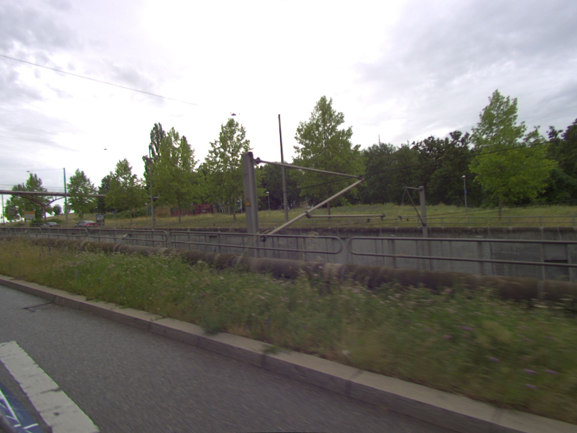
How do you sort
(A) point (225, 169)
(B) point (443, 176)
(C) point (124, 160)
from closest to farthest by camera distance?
1. (A) point (225, 169)
2. (B) point (443, 176)
3. (C) point (124, 160)

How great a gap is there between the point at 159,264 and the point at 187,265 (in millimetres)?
595

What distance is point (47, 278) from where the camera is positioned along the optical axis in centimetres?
817

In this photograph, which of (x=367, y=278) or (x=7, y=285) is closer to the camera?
(x=7, y=285)

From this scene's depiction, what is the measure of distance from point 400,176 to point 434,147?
7.81m

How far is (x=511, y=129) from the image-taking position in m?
27.1

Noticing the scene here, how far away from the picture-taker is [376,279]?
1876cm

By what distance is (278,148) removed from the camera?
123ft

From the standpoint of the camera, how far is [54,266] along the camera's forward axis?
30.6ft

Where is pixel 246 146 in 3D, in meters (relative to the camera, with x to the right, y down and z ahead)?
(-5.32, -8.74, 46.01)

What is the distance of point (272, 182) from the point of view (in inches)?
3124

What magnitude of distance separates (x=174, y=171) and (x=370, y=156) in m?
37.3

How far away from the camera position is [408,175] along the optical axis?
2472 inches

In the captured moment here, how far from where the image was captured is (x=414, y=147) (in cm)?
5775

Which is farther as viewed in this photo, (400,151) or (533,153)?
(400,151)

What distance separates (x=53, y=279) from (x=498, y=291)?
16419 mm

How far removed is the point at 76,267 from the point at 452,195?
4897 centimetres

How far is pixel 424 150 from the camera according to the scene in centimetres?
5675

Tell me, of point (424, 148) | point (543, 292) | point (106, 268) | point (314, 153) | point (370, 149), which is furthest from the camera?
point (370, 149)

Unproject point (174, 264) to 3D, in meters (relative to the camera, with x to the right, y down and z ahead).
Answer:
(-2.52, 1.02, 7.92)

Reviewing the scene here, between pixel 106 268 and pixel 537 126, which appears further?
pixel 537 126

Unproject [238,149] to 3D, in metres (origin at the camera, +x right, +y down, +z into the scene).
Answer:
(-6.34, -8.27, 45.62)

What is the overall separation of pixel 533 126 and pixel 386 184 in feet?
122
